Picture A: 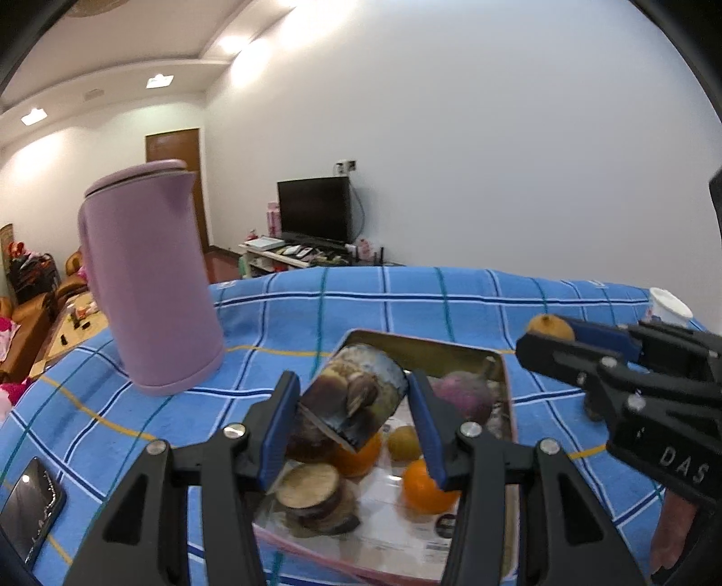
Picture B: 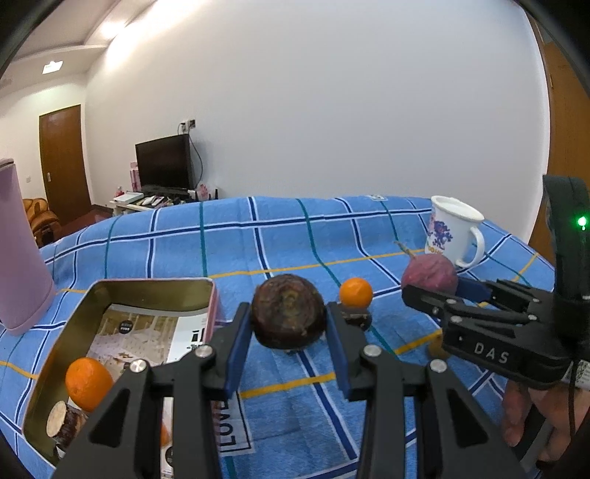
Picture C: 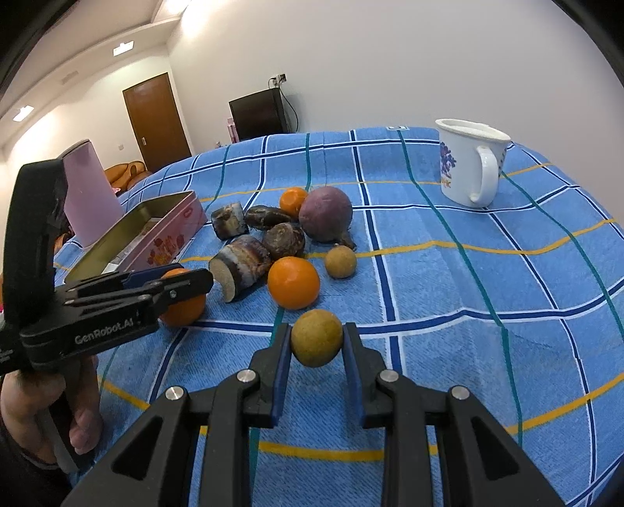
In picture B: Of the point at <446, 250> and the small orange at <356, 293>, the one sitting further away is the point at <446, 250>.
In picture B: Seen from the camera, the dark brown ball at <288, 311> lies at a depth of 0.106 meters.
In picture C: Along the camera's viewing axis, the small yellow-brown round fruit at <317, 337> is 0.106 meters out.
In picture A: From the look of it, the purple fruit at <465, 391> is 0.183 meters from the camera.
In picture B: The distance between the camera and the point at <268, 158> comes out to 1.350 meters.
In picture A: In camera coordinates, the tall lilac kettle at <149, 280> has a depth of 0.201 meters.
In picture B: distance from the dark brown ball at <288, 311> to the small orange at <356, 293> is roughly 0.126 meters
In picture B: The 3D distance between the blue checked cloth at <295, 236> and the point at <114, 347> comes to 0.275 meters.
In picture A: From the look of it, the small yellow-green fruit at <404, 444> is 0.174 meters from the camera.
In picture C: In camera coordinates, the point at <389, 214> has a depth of 0.243 meters.
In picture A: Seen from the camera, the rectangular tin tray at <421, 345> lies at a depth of 0.250 meters.
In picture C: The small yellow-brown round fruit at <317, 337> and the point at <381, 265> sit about 0.104 meters from each other.
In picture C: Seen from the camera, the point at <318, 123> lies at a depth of 1.474 meters.
